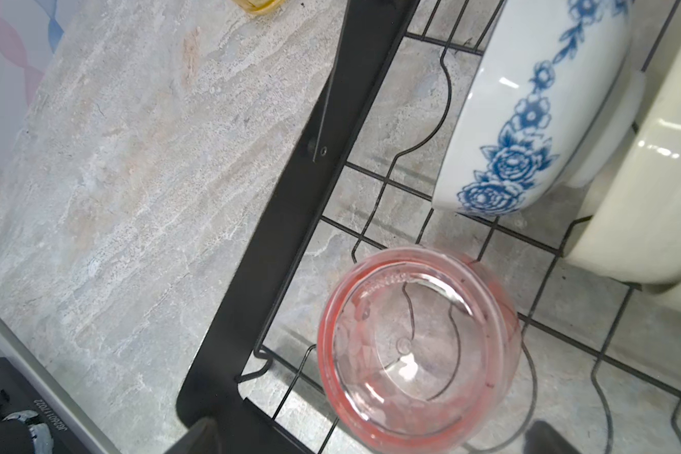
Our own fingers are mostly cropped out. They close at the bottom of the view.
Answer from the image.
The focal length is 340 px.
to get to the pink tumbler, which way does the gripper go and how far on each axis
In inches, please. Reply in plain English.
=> About 0.6 inches to the right, 0.3 inches up and 0.9 inches forward.
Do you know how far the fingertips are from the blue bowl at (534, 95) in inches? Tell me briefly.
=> Around 4.3 inches to the blue bowl.
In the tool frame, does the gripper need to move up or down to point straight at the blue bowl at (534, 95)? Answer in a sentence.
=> For pointing at the blue bowl at (534, 95), the required vertical shift in the gripper frame is up.
